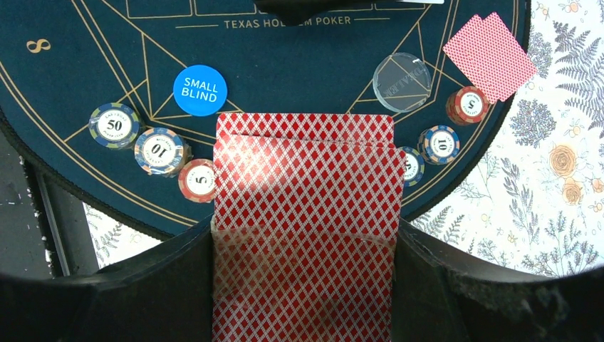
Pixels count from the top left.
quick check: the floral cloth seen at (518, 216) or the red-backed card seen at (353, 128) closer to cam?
The red-backed card.

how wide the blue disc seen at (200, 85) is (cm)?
5.0 centimetres.

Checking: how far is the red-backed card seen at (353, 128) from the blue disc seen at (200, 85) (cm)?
23.1 centimetres.

